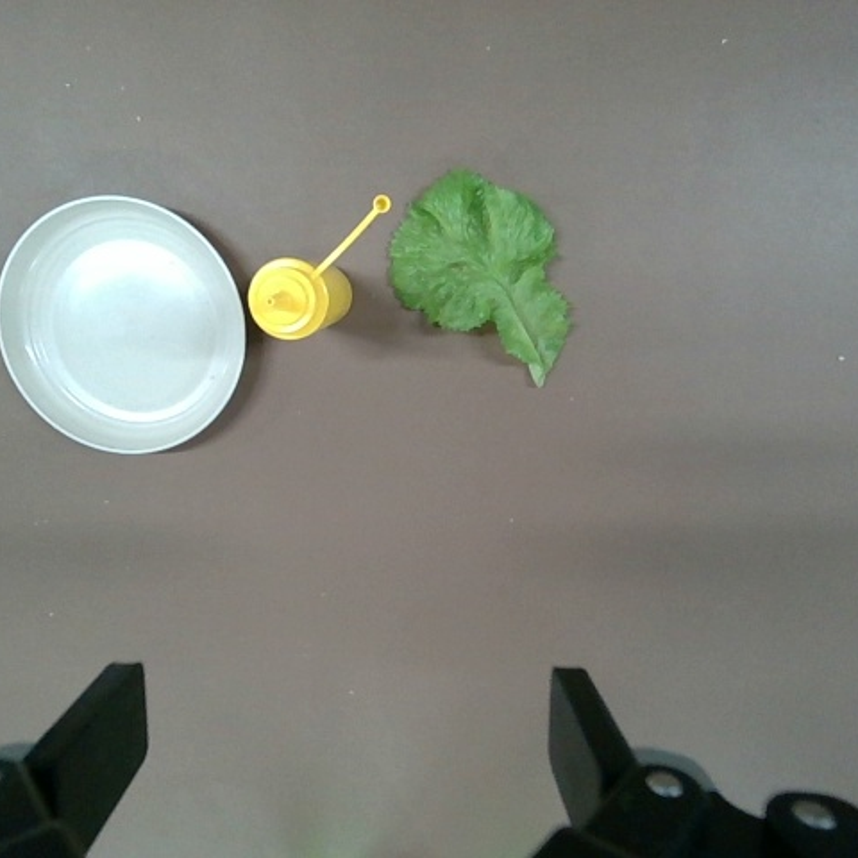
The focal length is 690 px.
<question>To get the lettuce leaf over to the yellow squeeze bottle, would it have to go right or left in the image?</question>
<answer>left</answer>
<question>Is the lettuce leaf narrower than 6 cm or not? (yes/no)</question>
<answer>no</answer>
